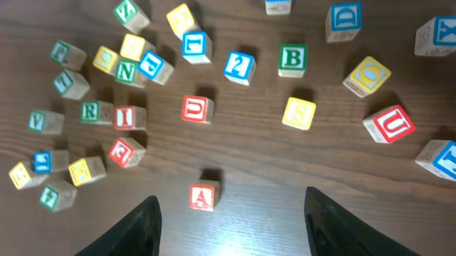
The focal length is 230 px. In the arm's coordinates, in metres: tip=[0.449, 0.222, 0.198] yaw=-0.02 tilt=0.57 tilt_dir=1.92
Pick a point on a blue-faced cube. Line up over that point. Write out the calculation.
Blue-faced cube: at (241, 65)
Going straight down, the gripper lands at: (262, 170)
Error right in the image ≈ -0.020 m
Error up in the image ≈ 0.125 m
Image right, in the arm's axes = (cos(yaw), sin(yaw)) = (cos(-0.02), sin(-0.02)) = (1.000, -0.020)
Image up, in the arm's axes = (-sin(yaw), cos(yaw)) = (0.020, 1.000)
Move = error right × image right + error up × image up = -0.020 × (1.000, -0.020) + 0.125 × (0.020, 1.000) = (-0.018, 0.125) m
New position = tip + move = (0.449, 0.222) + (-0.018, 0.125) = (0.431, 0.347) m
Distance to move = √((-0.018)² + 0.125²) = 0.126 m
Lined up before the move (within 0.02 m)? 0.126 ≥ 0.02, so no
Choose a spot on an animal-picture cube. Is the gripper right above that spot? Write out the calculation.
Animal-picture cube: at (365, 80)
Going straight down, the gripper lands at: (262, 170)
Error right in the image ≈ 0.111 m
Error up in the image ≈ 0.099 m
Image right, in the arm's axes = (cos(yaw), sin(yaw)) = (cos(-0.02), sin(-0.02)) = (1.000, -0.020)
Image up, in the arm's axes = (-sin(yaw), cos(yaw)) = (0.020, 1.000)
Move = error right × image right + error up × image up = 0.111 × (1.000, -0.020) + 0.099 × (0.020, 1.000) = (0.113, 0.097) m
New position = tip + move = (0.449, 0.222) + (0.113, 0.097) = (0.562, 0.319) m
Distance to move = √(0.113² + 0.097²) = 0.149 m
Lined up (within 0.02 m)? 0.149 ≥ 0.02, so no
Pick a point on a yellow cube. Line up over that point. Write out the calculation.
Yellow cube: at (300, 110)
Going straight down, the gripper lands at: (262, 170)
Error right in the image ≈ 0.046 m
Error up in the image ≈ 0.069 m
Image right, in the arm's axes = (cos(yaw), sin(yaw)) = (cos(-0.02), sin(-0.02)) = (1.000, -0.020)
Image up, in the arm's axes = (-sin(yaw), cos(yaw)) = (0.020, 1.000)
Move = error right × image right + error up × image up = 0.046 × (1.000, -0.020) + 0.069 × (0.020, 1.000) = (0.047, 0.068) m
New position = tip + move = (0.449, 0.222) + (0.047, 0.068) = (0.496, 0.290) m
Distance to move = √(0.047² + 0.068²) = 0.083 m
Lined up before the move (within 0.02 m)? 0.083 ≥ 0.02, so no
